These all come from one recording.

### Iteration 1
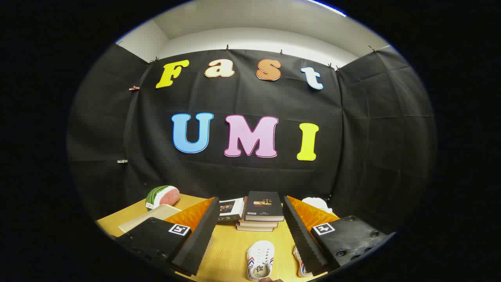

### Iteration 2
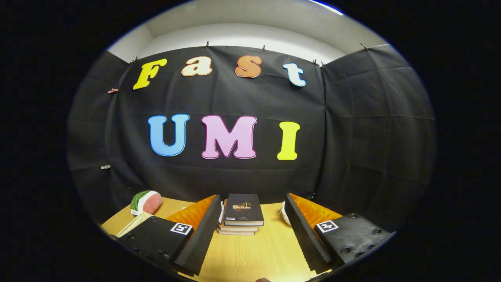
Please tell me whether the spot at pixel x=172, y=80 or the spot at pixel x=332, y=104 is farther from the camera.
spot at pixel x=332, y=104

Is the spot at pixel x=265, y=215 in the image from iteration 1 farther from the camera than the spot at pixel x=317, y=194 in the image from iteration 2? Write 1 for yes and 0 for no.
0

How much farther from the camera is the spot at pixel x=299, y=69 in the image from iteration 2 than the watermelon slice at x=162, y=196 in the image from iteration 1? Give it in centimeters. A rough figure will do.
45

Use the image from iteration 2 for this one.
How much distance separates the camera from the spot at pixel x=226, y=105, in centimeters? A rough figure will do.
84

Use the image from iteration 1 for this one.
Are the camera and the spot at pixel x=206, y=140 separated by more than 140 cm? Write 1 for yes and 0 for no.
0

